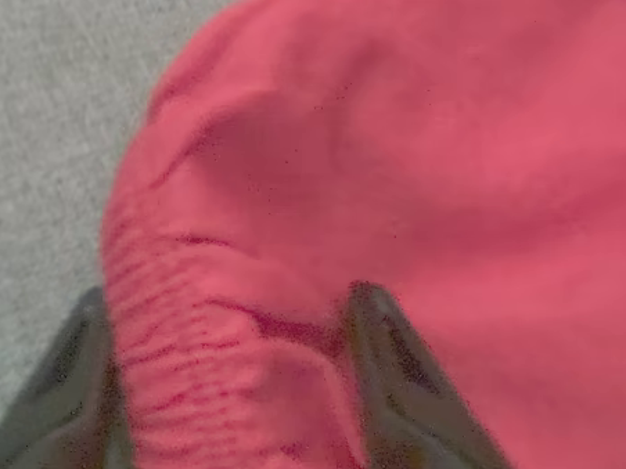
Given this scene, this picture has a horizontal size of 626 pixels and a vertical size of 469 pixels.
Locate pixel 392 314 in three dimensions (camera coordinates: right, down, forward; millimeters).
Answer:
(11, 12, 99)

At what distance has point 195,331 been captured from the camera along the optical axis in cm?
9.3

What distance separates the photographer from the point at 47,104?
0.116m

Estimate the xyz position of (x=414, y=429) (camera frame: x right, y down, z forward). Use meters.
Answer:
(0.012, 0.024, 0.082)

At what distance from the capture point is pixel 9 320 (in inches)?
3.79

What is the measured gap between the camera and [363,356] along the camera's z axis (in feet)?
0.310

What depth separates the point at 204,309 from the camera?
9.3 centimetres

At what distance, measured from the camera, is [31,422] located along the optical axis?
75 mm

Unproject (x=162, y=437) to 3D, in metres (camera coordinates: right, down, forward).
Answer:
(-0.021, 0.028, 0.091)

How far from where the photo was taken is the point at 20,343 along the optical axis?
0.095m

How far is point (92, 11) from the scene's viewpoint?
0.429 feet

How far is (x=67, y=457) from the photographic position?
76 mm
